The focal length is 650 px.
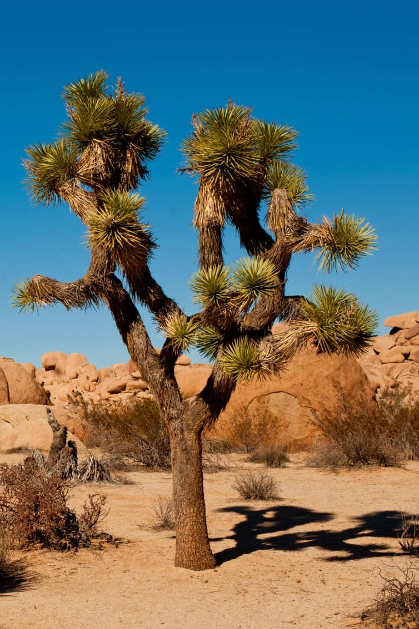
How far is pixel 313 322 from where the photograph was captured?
6.48m

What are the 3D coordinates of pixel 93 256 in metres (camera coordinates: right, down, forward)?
(-1.34, -0.67, 7.50)

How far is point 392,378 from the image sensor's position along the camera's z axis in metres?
35.9

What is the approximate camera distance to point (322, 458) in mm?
14837

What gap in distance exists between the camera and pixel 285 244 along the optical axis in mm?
6901

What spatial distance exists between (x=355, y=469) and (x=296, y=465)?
1.82 metres

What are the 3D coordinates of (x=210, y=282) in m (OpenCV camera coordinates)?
(0.01, -0.31, 6.32)

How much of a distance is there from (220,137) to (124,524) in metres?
5.71

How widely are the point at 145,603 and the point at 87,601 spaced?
1.77 ft

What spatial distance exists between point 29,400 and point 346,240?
1959cm

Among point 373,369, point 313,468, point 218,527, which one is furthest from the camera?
point 373,369

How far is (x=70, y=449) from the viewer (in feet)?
38.5

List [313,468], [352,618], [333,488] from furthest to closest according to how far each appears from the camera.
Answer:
[313,468]
[333,488]
[352,618]

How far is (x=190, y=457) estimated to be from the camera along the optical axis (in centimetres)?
715

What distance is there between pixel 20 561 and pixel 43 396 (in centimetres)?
1826

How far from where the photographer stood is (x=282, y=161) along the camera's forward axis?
7.70 meters

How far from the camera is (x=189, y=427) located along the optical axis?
7167mm

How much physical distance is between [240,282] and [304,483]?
7.72 m

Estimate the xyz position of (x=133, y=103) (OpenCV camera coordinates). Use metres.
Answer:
(-0.94, -2.63, 8.07)

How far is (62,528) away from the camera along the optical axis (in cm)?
786

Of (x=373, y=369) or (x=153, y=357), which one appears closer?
(x=153, y=357)

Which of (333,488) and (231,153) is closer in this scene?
(231,153)
